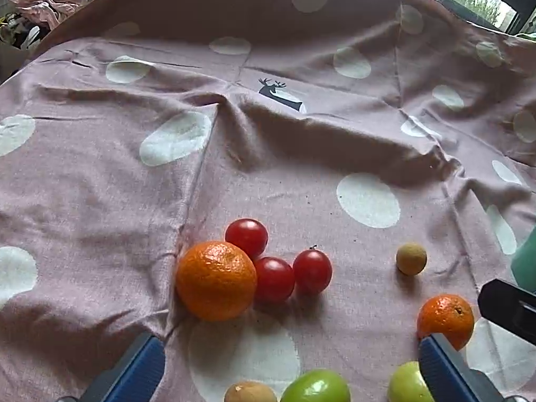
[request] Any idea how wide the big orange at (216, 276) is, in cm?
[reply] 4.5 cm or so.
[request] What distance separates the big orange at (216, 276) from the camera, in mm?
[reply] 165 mm from the camera.
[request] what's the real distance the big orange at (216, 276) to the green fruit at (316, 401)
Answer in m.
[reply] Just about 0.081 m.
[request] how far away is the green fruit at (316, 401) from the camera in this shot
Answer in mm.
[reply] 146 mm, roughly.
